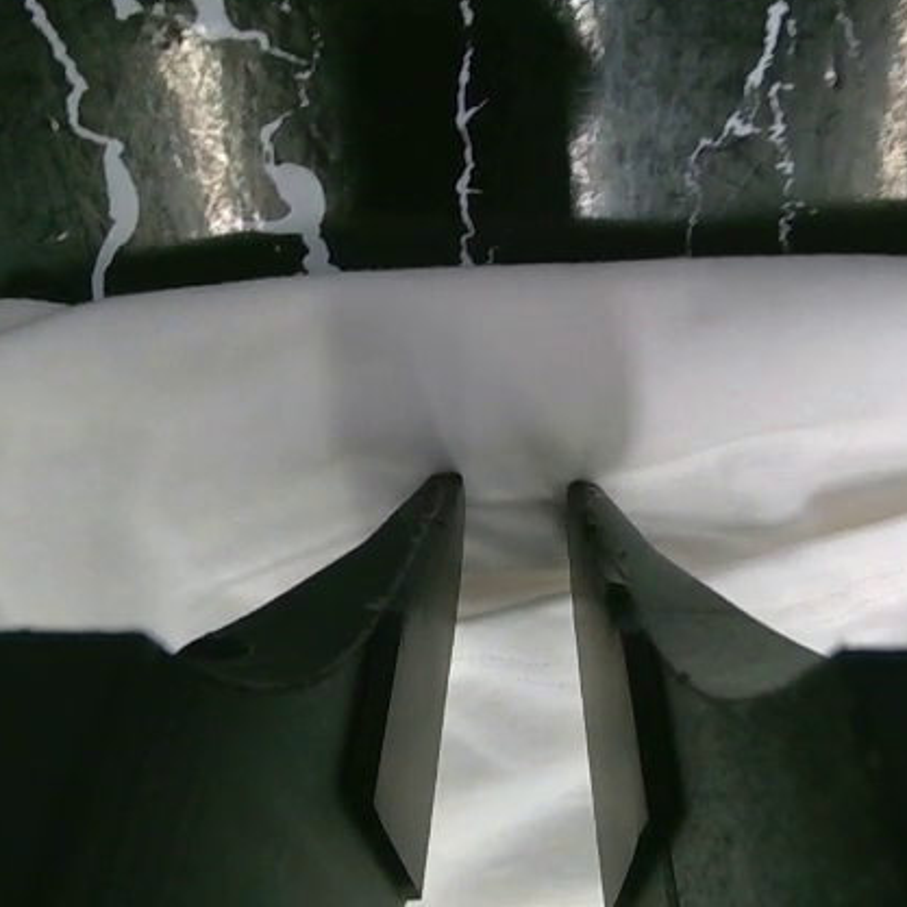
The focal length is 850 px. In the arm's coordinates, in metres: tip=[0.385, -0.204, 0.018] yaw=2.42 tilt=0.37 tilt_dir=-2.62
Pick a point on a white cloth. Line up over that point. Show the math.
White cloth: pixel (888, 449)
Spot straight below the gripper: (510, 502)
Gap right in the picture ≈ 0.065 m
Gap up in the picture ≈ 0.011 m
Picture right, in the arm's axes = (cos(yaw), sin(yaw)) = (cos(2.42), sin(2.42)) = (-0.751, 0.661)
Picture up, in the arm's axes = (-sin(yaw), cos(yaw)) = (-0.661, -0.751)
Move = gap right × picture right + gap up × picture up = 0.065 × (-0.751, 0.661) + 0.011 × (-0.661, -0.751) = (-0.056, 0.035) m
Target = tip + move = (0.385, -0.204) + (-0.056, 0.035) = (0.329, -0.169) m
Distance to move = √((-0.056)² + 0.035²) = 0.066 m
Already lined up (within 0.02 m)? 0.066 ≥ 0.02, so no
